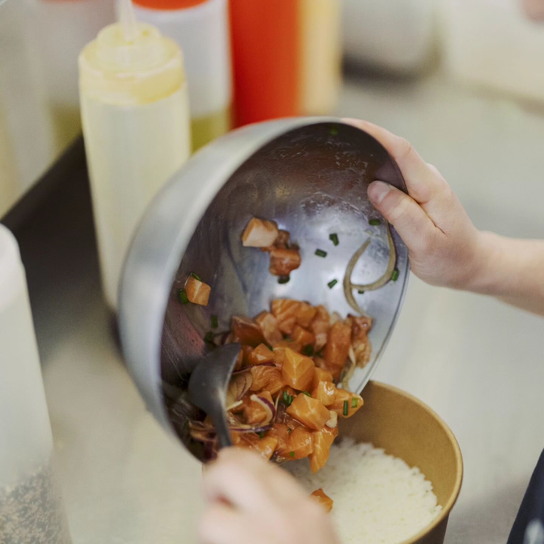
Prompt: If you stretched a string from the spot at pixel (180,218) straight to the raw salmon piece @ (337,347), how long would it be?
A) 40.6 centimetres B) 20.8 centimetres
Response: B) 20.8 centimetres

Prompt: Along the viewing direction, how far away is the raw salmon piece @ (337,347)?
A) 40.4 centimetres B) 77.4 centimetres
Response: B) 77.4 centimetres

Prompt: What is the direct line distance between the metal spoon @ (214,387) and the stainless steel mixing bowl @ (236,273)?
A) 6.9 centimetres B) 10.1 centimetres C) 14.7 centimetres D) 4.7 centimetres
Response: B) 10.1 centimetres

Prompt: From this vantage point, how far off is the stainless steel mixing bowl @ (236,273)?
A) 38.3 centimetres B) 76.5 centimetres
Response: B) 76.5 centimetres

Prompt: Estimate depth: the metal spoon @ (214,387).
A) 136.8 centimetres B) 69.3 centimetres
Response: B) 69.3 centimetres

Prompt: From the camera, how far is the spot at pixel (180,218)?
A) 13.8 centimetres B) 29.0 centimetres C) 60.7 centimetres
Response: C) 60.7 centimetres

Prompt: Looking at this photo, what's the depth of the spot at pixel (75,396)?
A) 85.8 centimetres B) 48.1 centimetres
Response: A) 85.8 centimetres

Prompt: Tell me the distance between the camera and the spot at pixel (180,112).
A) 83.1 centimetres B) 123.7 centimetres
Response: A) 83.1 centimetres

